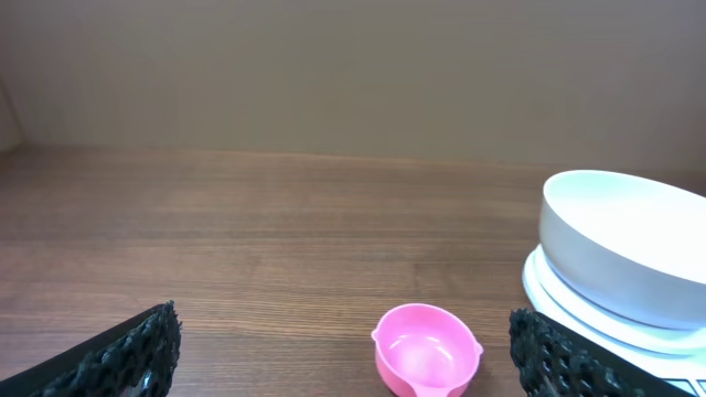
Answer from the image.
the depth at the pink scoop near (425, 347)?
Roughly 28.2 centimeters.
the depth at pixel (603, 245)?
Roughly 25.1 centimeters.
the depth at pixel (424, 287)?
Roughly 35.0 centimeters.
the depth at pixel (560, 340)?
Roughly 7.8 centimeters.
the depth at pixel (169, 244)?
Roughly 38.1 centimeters.
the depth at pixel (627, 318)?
Roughly 26.9 centimeters.
